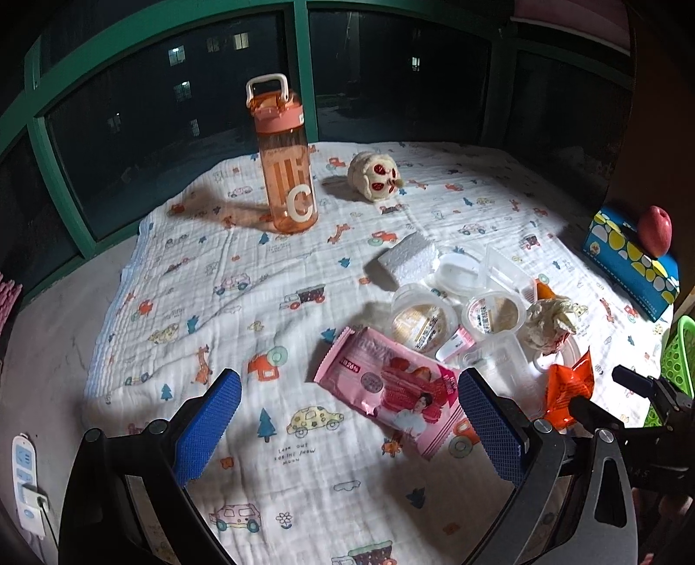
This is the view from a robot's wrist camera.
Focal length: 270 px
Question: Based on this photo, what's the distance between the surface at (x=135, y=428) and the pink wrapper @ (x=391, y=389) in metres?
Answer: 0.277

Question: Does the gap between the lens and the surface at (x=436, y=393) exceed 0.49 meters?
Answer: Nope

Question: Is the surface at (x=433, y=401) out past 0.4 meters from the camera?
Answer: Nope

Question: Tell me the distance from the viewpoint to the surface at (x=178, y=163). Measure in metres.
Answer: 0.447

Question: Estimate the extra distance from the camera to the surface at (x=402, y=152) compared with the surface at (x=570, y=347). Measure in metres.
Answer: 0.372

